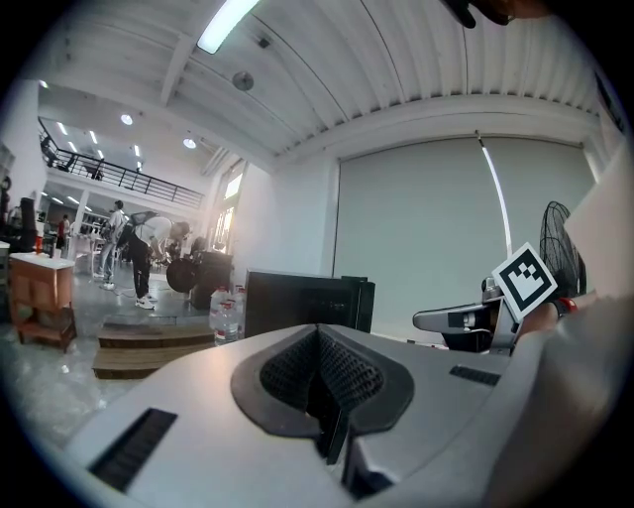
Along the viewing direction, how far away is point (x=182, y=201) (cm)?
440
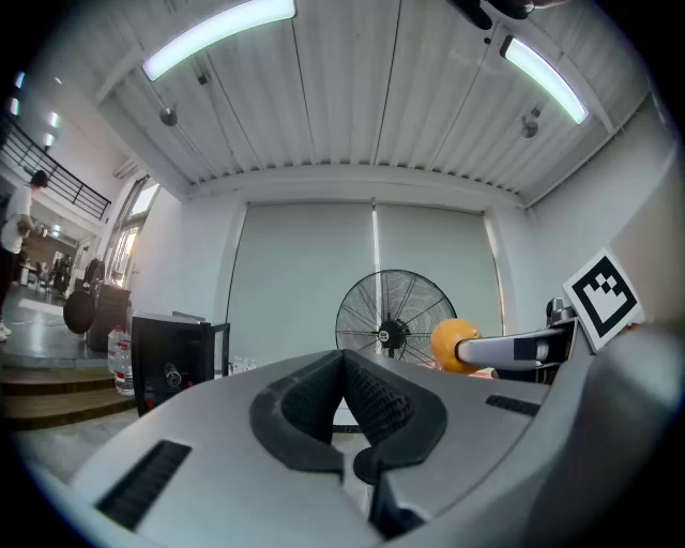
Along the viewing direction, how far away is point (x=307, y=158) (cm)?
185
